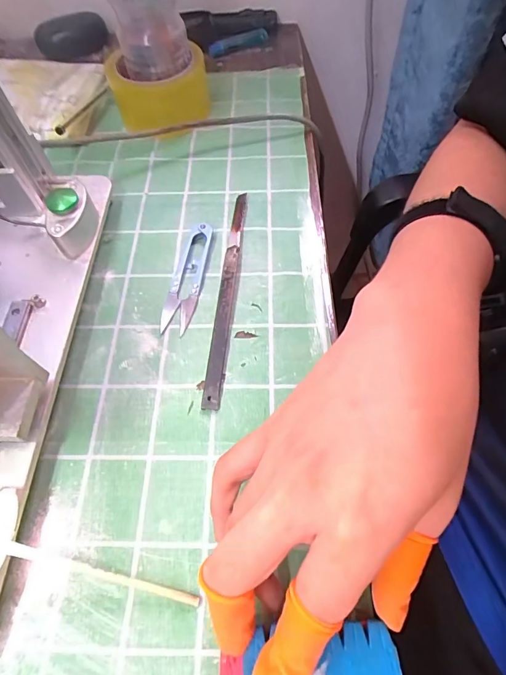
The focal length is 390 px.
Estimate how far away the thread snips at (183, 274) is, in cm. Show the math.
Opposite edges: (199, 224), (163, 334)
True size across the line of sight ≈ 9.1 cm
Apparent size = √((199 - 163)² + (334 - 224)²) = 116 px
Distance = focal length · true size / apparent size = 390 · 9.1 / 116 = 30.6 cm
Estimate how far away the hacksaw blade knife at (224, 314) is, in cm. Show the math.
Opposite edges: (245, 194), (208, 411)
True size across the line of sight ≈ 17.1 cm
Apparent size = √((245 - 208)² + (411 - 194)²) = 220 px
Distance = focal length · true size / apparent size = 390 · 17.1 / 220 = 30.3 cm
